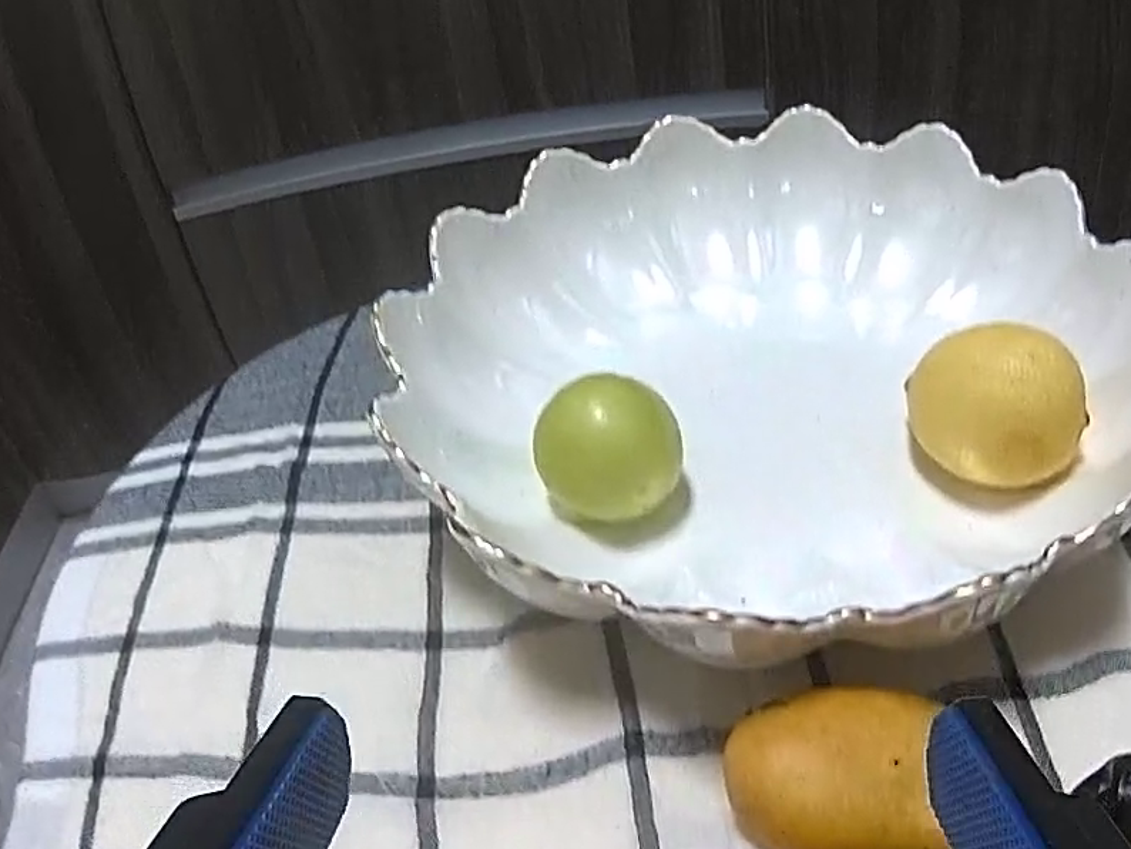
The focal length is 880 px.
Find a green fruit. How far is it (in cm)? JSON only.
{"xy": [607, 449], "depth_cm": 26.9}
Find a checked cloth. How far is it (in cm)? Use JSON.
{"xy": [393, 648], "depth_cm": 27.6}
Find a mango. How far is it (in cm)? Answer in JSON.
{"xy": [828, 779], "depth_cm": 19.5}
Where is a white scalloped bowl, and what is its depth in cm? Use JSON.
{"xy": [792, 221], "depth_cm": 38.4}
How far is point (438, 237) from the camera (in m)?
0.334
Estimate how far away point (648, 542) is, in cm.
28.7
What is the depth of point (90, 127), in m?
0.677
